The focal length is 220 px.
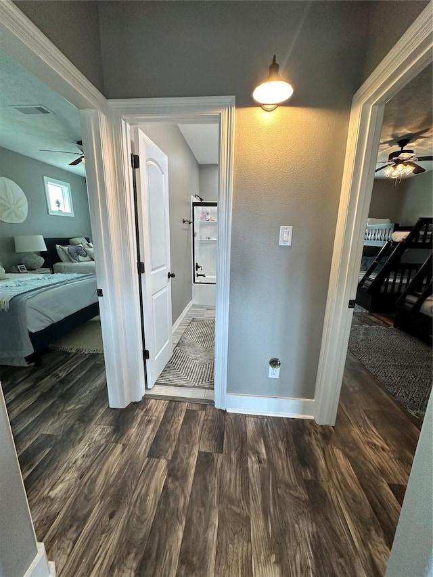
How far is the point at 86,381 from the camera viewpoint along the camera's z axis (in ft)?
6.69

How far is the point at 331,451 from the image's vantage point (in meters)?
1.40

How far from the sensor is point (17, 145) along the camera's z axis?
3541mm

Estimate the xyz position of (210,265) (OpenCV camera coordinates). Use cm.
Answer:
(-12, -46, 437)

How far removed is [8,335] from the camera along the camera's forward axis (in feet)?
6.86

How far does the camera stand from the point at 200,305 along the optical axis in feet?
13.9

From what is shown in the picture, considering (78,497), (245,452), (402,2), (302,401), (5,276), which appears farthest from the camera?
(5,276)

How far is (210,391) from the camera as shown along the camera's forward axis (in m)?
1.91

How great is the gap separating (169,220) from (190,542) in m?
2.49

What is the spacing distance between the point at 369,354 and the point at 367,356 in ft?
0.30

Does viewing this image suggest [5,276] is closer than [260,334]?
No

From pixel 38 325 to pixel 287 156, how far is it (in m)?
2.64

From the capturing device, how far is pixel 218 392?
5.58 feet

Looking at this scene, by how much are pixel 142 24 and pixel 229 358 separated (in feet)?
6.93

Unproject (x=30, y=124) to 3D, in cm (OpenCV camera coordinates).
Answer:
(-242, -214, 283)

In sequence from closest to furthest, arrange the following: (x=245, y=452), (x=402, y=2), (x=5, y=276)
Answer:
(x=402, y=2)
(x=245, y=452)
(x=5, y=276)

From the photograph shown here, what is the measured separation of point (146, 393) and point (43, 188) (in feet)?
16.0

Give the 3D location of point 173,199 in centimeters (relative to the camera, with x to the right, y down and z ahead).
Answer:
(-55, -114, 281)

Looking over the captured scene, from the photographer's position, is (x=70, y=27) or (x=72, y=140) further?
(x=72, y=140)

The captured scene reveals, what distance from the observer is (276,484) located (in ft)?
3.96

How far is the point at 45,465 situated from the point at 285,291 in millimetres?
1823

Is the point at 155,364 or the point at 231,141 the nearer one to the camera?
the point at 231,141

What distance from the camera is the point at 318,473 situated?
127 cm
